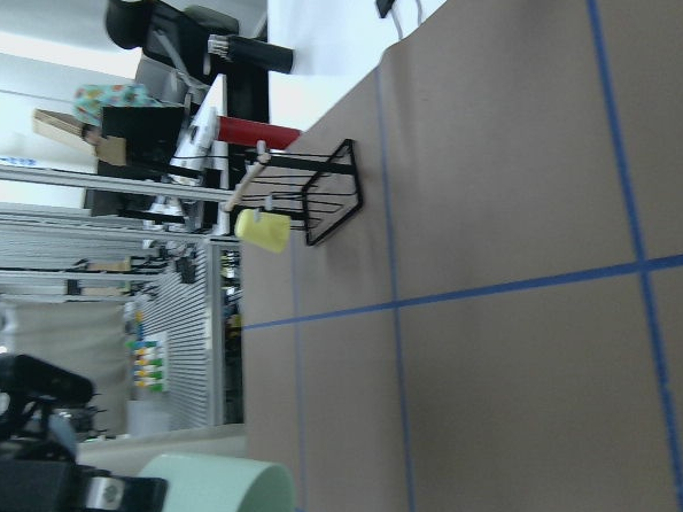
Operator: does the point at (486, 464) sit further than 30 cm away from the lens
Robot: yes
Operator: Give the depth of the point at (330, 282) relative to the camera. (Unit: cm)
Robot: approx. 102.1 cm
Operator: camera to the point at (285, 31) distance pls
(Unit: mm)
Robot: approx. 1569 mm
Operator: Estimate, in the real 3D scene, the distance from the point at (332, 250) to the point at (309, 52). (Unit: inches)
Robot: approx. 25.9 in
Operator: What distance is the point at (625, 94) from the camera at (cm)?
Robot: approx. 48.2 cm
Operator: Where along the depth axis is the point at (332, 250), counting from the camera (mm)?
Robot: approx. 1015 mm
